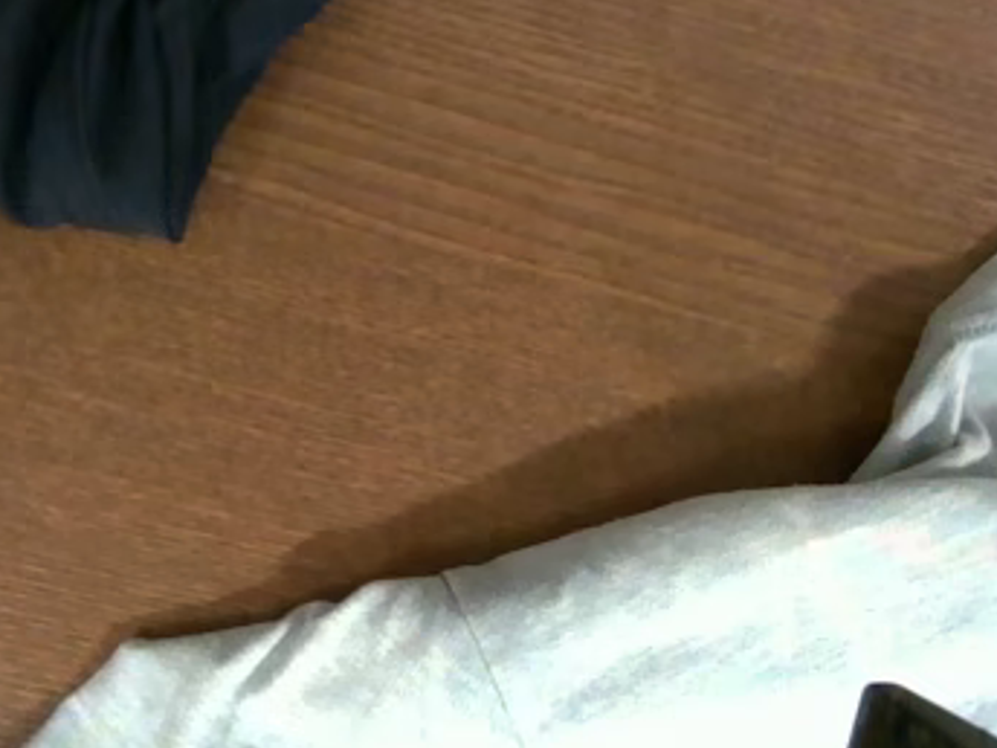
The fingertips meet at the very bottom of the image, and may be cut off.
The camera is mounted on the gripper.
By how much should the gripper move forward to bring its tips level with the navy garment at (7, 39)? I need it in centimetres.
Still 13.8 cm.

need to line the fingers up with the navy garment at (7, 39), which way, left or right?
left

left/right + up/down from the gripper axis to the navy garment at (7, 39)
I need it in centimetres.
It's 8.1 cm to the left and 5.5 cm up in the gripper's frame.

